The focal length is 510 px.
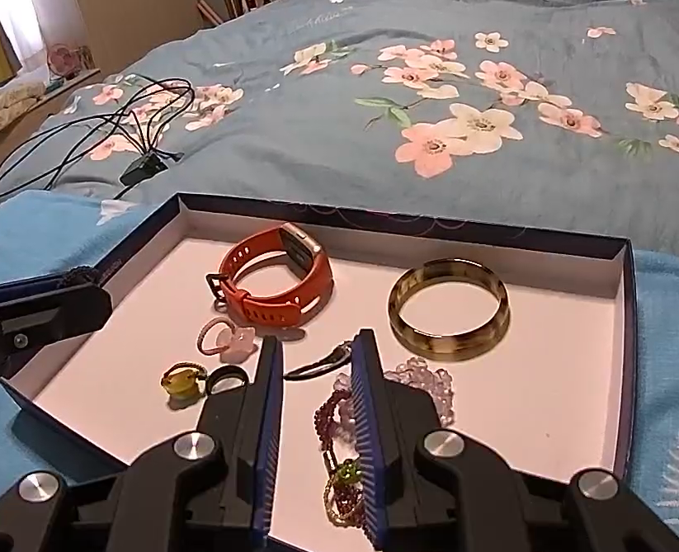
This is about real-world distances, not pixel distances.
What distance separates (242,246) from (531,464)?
0.209m

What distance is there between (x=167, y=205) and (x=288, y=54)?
2.294 feet

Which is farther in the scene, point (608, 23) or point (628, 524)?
point (608, 23)

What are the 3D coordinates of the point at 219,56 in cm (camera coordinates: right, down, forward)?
(-28.4, -52.0, 110.4)

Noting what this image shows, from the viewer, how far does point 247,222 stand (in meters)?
0.337

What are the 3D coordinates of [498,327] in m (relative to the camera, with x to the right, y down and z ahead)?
(0.078, 0.026, 0.241)

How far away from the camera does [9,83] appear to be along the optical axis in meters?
1.996

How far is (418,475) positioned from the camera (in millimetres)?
80

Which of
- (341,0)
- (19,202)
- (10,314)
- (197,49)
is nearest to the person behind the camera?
(10,314)

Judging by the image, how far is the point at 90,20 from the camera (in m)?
2.076

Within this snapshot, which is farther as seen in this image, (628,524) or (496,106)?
(496,106)

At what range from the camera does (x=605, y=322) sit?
234 mm

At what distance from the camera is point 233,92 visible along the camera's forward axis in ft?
3.073

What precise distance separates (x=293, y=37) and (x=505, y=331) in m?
0.951

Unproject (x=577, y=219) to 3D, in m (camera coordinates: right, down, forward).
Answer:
(0.208, -0.045, 0.405)

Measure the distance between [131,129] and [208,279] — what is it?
2.321 ft

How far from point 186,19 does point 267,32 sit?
6.148 ft

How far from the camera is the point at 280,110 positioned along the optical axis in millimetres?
625

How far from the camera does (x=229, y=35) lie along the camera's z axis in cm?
122.5

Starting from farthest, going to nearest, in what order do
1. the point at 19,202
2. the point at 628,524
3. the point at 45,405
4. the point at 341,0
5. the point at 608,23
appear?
1. the point at 341,0
2. the point at 608,23
3. the point at 19,202
4. the point at 45,405
5. the point at 628,524

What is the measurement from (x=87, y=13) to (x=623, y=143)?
2490 mm

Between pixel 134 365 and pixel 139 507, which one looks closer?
pixel 139 507

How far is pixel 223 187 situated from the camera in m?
0.542
